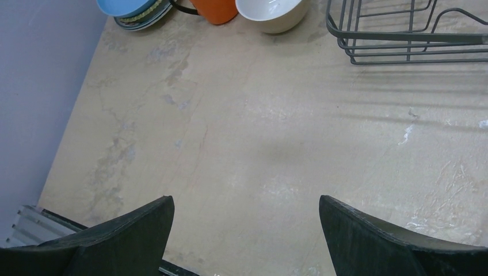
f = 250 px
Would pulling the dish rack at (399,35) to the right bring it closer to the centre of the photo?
No.

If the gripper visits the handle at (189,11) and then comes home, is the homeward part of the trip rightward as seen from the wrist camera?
Yes.

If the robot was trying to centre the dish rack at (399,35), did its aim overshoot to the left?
Yes.

